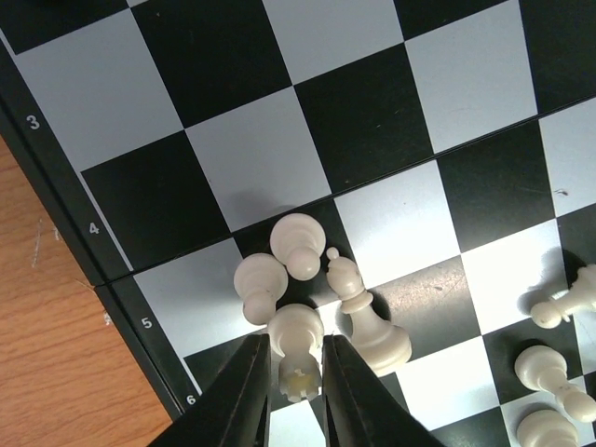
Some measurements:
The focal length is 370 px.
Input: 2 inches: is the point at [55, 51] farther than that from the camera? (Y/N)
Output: Y
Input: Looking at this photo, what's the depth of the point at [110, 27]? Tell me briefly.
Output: The depth is 3.6 inches.
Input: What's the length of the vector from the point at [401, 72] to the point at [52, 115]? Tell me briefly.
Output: That's roughly 3.7 inches.
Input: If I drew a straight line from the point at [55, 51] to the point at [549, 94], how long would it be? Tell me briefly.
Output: They're about 5.3 inches apart.
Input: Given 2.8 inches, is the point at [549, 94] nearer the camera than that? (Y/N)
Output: N
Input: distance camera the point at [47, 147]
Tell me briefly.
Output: The camera is 3.9 inches from the point at [47, 147].
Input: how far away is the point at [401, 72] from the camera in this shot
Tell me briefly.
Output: That's 3.9 inches.
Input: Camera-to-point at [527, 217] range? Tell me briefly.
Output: 4.4 inches from the camera.
